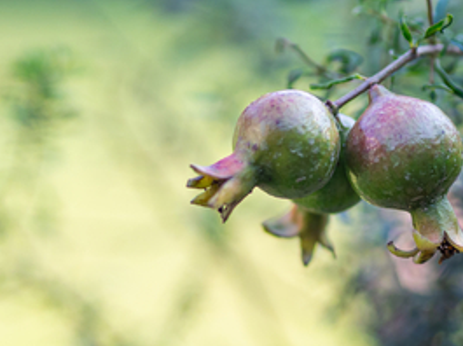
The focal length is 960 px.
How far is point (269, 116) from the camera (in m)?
0.322
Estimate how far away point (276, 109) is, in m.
0.322
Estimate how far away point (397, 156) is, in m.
0.320
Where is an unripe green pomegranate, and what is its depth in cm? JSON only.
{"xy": [411, 170], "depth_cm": 32.1}
